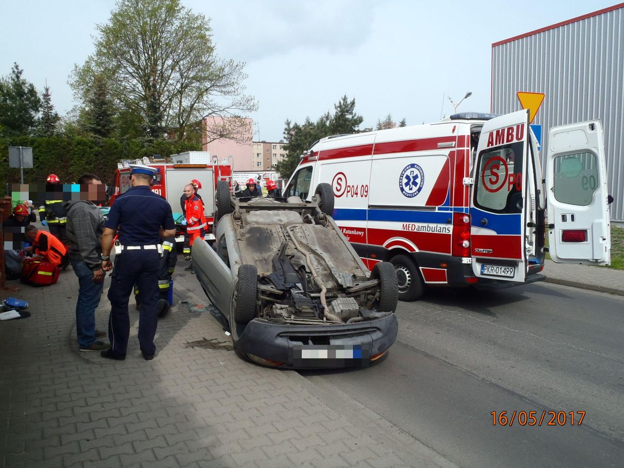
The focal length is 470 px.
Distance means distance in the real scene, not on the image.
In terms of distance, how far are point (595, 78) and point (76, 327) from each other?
18565 millimetres

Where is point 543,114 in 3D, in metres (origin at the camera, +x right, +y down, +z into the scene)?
(9.28, -4.81, 18.89)

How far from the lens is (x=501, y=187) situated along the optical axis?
21.9ft

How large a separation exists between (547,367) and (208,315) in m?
4.37

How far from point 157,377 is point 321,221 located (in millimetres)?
3396

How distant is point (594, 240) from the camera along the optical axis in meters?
6.51

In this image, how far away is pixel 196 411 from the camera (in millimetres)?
3750

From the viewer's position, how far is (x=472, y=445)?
11.5ft

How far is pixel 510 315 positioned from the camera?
7.12 m

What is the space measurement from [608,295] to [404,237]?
4.07 meters

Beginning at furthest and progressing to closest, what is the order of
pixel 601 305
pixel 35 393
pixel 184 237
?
pixel 184 237 → pixel 601 305 → pixel 35 393

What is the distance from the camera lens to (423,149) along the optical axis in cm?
748

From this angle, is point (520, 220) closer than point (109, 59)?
Yes

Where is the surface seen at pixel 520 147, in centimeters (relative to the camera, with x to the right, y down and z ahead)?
(277, -115, 627)

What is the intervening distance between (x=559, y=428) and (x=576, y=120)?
1720 cm

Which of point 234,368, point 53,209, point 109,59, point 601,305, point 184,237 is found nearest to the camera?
point 234,368

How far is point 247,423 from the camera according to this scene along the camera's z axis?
11.8ft

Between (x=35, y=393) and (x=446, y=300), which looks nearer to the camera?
(x=35, y=393)

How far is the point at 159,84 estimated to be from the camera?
32.2 metres

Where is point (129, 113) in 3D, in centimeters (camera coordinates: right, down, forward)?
(-1243, -820, 3206)

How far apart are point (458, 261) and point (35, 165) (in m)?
25.4

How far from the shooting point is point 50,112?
3884cm
